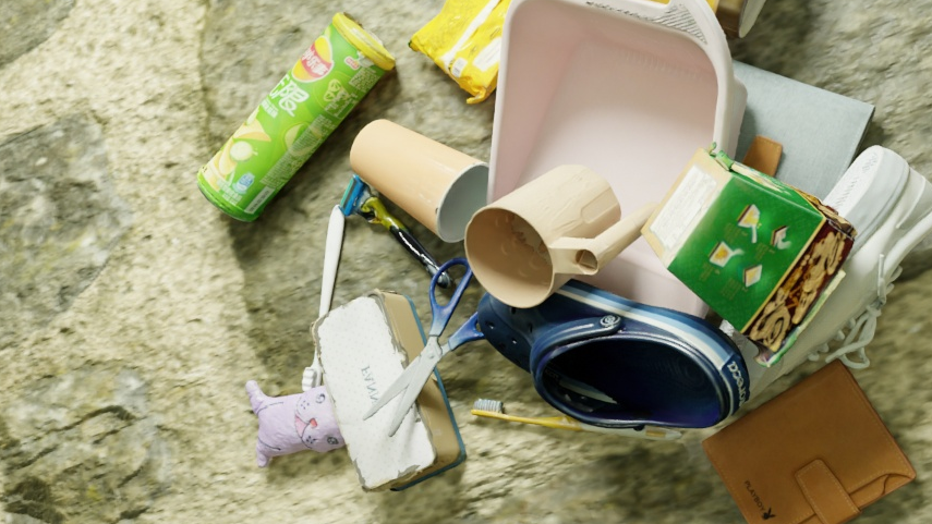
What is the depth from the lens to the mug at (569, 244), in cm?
77.3
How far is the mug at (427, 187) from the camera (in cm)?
90.5
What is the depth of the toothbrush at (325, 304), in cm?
95.0
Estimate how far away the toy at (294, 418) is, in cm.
92.5
